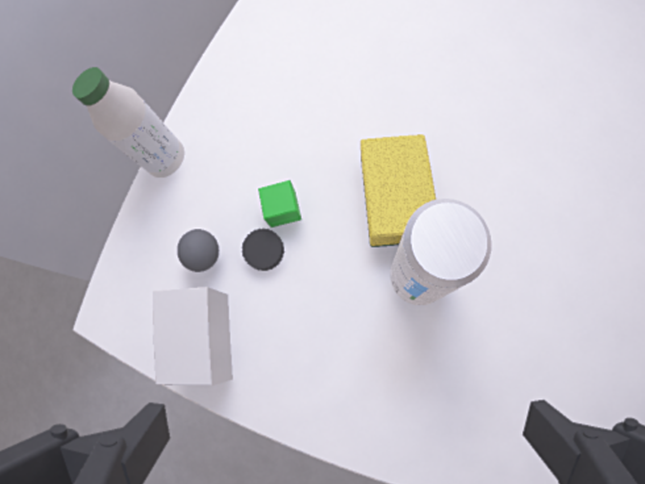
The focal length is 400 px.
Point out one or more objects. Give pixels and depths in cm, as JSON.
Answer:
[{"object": "bottle", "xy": [129, 122], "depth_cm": 30.3}, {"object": "cap", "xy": [262, 249], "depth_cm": 35.8}, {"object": "box", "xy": [191, 337], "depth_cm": 30.3}, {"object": "ball", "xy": [198, 250], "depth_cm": 33.7}, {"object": "can", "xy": [440, 251], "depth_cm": 21.9}, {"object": "sponge", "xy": [394, 184], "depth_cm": 33.0}]

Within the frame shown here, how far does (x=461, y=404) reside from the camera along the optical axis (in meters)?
0.319

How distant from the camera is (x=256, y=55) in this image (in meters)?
0.426

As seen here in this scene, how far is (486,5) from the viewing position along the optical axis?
415 millimetres

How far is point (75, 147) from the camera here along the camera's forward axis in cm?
66.2

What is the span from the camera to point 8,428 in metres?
1.247

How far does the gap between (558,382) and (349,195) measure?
26.8 centimetres

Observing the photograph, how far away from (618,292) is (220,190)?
1.363ft

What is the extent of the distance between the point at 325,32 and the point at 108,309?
39.3 centimetres

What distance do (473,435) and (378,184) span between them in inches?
9.36

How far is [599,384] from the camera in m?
0.304

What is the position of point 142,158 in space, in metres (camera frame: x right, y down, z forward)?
(-0.173, -0.080, 0.353)

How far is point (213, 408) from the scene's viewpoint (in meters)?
0.340

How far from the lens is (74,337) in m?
1.312

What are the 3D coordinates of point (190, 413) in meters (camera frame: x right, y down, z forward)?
(-0.440, 0.577, 1.207)
